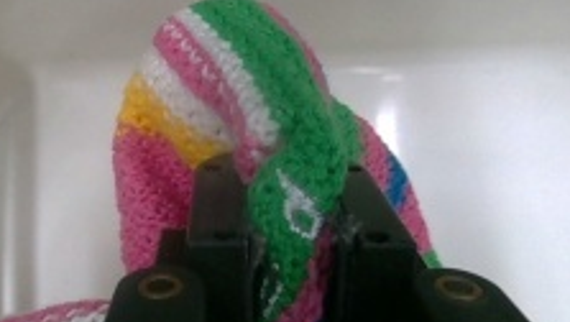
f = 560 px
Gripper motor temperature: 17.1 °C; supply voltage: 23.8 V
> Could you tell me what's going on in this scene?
A black two-fingered gripper is pinching a bunched-up, brightly striped textile with a knitted or crocheted texture. Behind it is a plain, shiny whitish surface that looks like the inside of a tray or basin.
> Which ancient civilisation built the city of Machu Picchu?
The Inca
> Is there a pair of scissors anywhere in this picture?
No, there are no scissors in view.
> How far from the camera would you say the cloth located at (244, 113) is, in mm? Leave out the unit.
96
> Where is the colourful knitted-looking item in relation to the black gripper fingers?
It is held between the two black gripper fingers, with parts of it bulging out behind them.
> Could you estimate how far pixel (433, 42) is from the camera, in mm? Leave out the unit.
210
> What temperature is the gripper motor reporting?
The gripper motor is reporting 17.1 °C.
